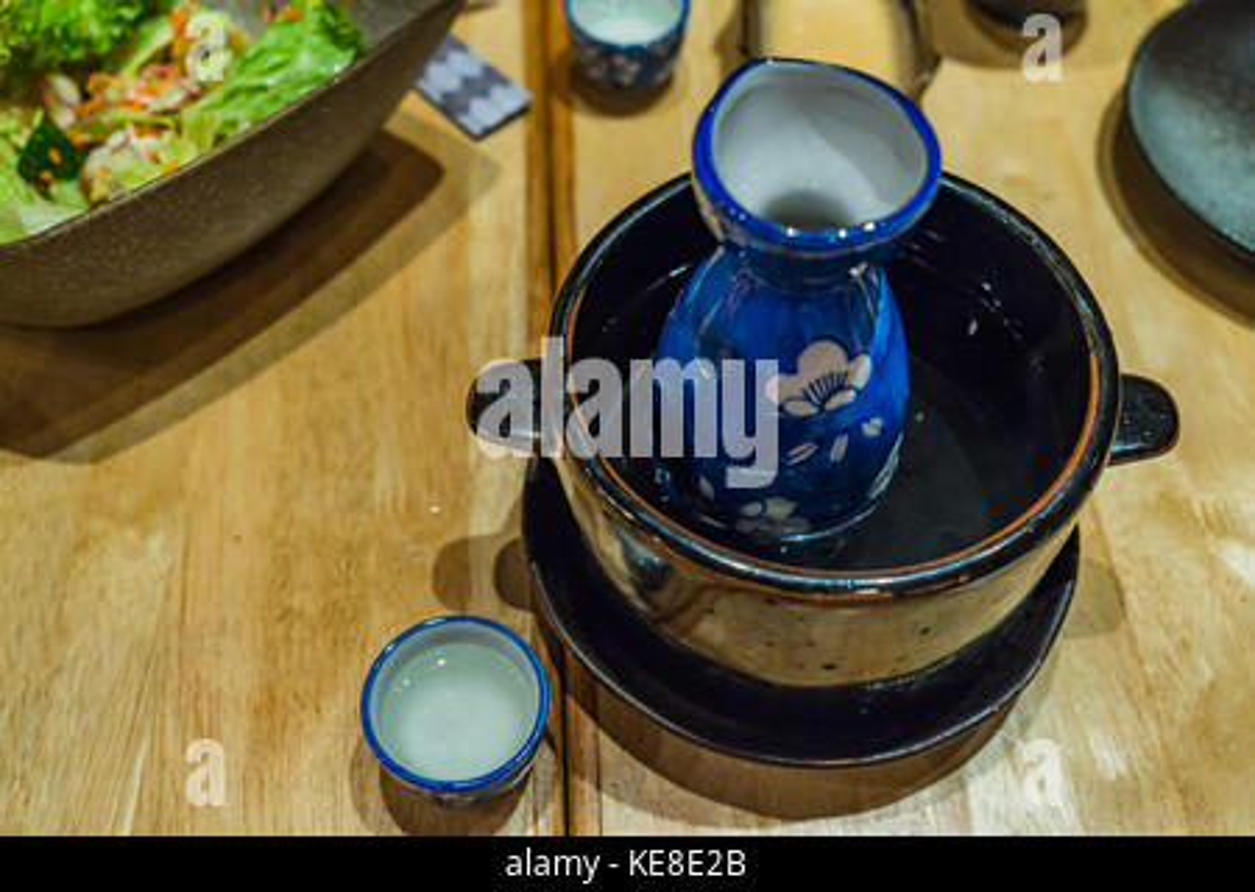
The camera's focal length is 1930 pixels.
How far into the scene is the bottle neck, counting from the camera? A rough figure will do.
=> 43 cm
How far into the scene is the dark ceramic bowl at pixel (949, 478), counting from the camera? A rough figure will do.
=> 51 cm
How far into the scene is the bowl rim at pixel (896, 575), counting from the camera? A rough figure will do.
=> 44 cm
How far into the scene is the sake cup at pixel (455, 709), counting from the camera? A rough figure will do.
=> 51 cm
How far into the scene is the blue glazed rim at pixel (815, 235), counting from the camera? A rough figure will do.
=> 42 cm
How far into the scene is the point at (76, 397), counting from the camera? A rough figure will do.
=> 58 cm
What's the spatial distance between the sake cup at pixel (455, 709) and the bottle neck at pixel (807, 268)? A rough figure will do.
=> 16 cm
